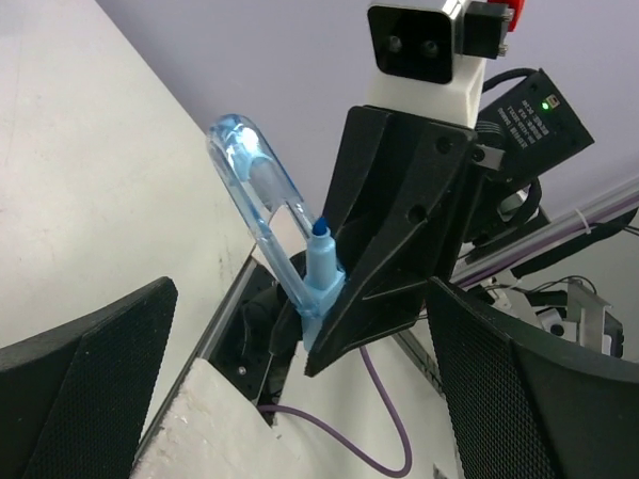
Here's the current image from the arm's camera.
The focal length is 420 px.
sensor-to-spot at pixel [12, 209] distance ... 0.345 m
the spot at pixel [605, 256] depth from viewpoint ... 1.234 m
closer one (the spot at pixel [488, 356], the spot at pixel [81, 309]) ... the spot at pixel [488, 356]
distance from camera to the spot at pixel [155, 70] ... 0.689 m
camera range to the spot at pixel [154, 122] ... 0.582 m
